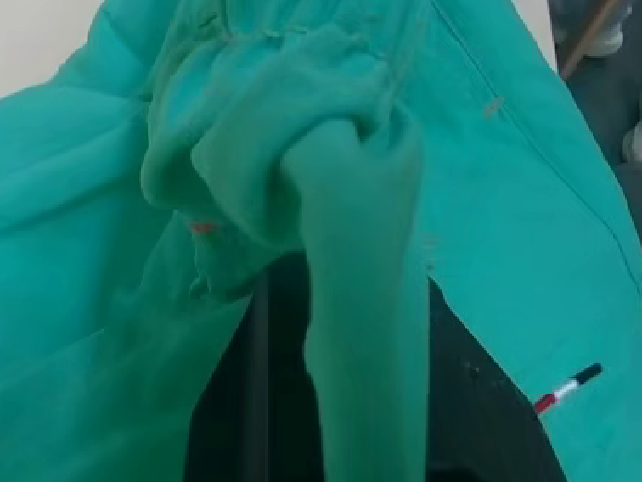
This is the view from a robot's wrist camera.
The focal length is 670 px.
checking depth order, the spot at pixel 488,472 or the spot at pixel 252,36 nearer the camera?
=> The spot at pixel 488,472.
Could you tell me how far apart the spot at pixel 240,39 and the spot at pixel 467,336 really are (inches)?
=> 1.9 inches.
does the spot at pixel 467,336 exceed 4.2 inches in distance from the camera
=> No.
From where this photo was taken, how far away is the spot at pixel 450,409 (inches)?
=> 2.7 inches.
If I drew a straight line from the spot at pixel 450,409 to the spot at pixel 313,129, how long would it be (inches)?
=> 1.2 inches.
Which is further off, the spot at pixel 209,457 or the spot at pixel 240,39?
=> The spot at pixel 240,39.
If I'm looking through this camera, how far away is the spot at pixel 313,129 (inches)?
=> 2.7 inches.
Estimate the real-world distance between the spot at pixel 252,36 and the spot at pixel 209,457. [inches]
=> 2.1 inches.
